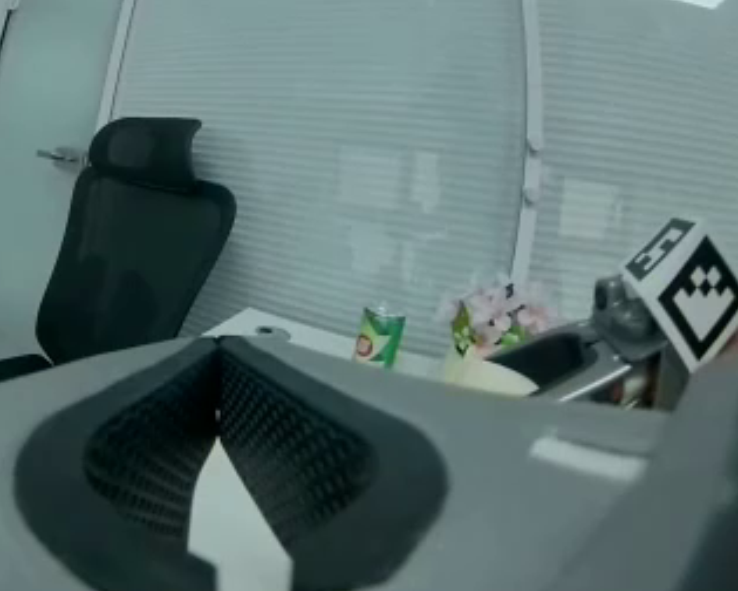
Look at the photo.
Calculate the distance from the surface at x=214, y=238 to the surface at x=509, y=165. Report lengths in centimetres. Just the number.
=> 61.3
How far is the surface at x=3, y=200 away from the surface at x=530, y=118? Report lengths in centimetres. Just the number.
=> 175.3
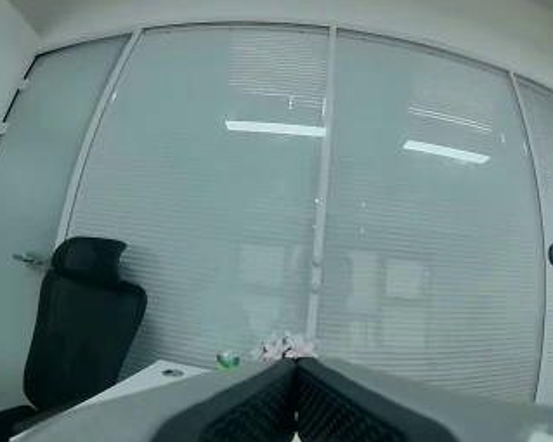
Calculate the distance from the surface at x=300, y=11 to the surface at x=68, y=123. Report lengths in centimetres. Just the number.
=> 139.4
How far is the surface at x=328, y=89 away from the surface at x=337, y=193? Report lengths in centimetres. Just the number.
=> 51.1
